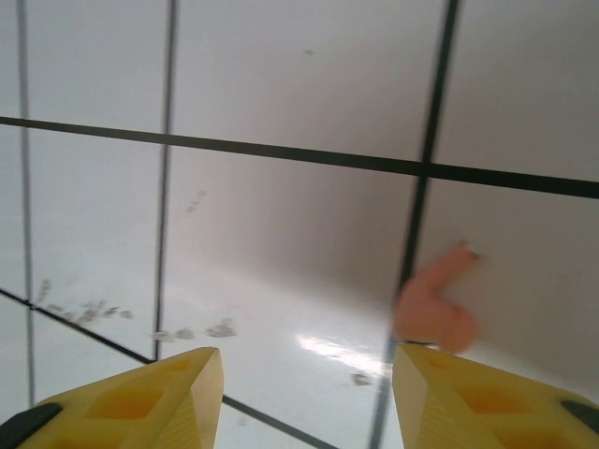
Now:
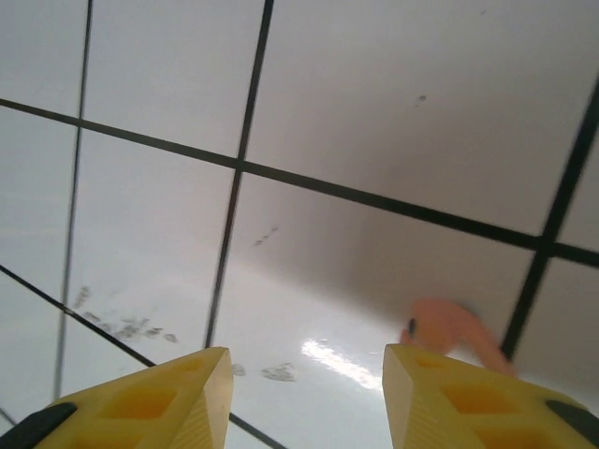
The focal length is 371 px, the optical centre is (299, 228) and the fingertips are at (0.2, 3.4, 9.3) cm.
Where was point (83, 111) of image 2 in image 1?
[26, 112]
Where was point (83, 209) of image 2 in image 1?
[36, 206]
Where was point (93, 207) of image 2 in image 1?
[45, 203]
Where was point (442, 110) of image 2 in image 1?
[327, 61]
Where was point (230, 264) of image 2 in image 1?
[169, 234]
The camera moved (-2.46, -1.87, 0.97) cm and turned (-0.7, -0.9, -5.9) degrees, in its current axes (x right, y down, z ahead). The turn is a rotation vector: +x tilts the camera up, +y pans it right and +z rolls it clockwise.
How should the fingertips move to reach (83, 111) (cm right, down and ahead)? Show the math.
Same point in image 1: (26, 112)
Lens distortion: small
Without the rotation = (26, 112) rotated by (0.7, 0.9, 5.9) degrees = (47, 81)
Parallax in x = 47 - 83 = -36 px
Pixels from centre = 47 - 299 = -252 px
Depth = (focal length * move right - pixels from centre * move ahead) / parallax = (371 * (-2.46) - (-252) * 0.97) / (-36) = (-912.66 - (-244.44)) / (-36) = -668.22 / (-36) = 18.6 cm
Right of the camera = (x - centre x) * depth / focal length = (83 - 299) * 18.6 / 371 = -10.8 cm
Down from the camera = (y - centre y) * depth / focal length = (111 - 228) * 18.6 / 371 = -5.9 cm
Offset = (right, down, depth) - fingertips = (-10.8, -5.9, 18.6) - (0.2, 3.4, 9.3) = (-11.0, -9.3, 9.3) cm
If I closed now, would that point be between the fingertips? no
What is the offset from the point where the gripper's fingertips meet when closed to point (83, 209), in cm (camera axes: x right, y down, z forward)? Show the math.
Same point in image 1: (36, 206)
Lens distortion: small
Without the rotation = (36, 206) rotated by (0.7, 0.9, 5.9) degrees = (48, 175)
Parallax in x = 48 - 83 = -35 px
Pixels from centre = 48 - 299 = -251 px
Depth = (focal length * move right - pixels from centre * move ahead) / parallax = (371 * (-2.46) - (-251) * 0.97) / (-35) = (-912.66 - (-243.47)) / (-35) = -669.19 / (-35) = 19.1 cm
Right of the camera = (x - centre x) * depth / focal length = (83 - 299) * 19.1 / 371 = -11.1 cm
Down from the camera = (y - centre y) * depth / focal length = (209 - 228) * 19.1 / 371 = -1.0 cm
Offset = (right, down, depth) - fingertips = (-11.1, -1.0, 19.1) - (0.2, 3.4, 9.3) = (-11.3, -4.4, 9.8) cm
If I closed now, would that point be between the fingertips? no
